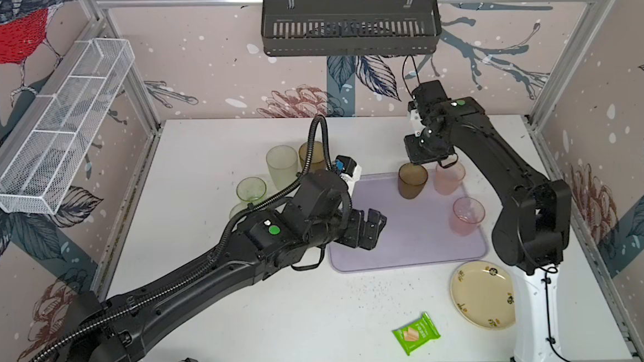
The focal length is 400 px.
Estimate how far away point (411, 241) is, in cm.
97.6
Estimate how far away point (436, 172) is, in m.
1.017
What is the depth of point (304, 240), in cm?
56.9
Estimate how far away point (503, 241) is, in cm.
60.7
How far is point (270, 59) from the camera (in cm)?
111.9
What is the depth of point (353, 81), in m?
1.171
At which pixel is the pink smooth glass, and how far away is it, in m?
(463, 222), 0.922 m
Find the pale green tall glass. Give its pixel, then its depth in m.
(287, 166), 0.980 m
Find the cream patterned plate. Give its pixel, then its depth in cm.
(482, 292), 87.3 cm
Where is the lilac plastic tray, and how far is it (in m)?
(421, 234), 0.996 m
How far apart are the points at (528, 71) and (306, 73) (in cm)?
63.7
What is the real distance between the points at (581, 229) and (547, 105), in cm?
37.4
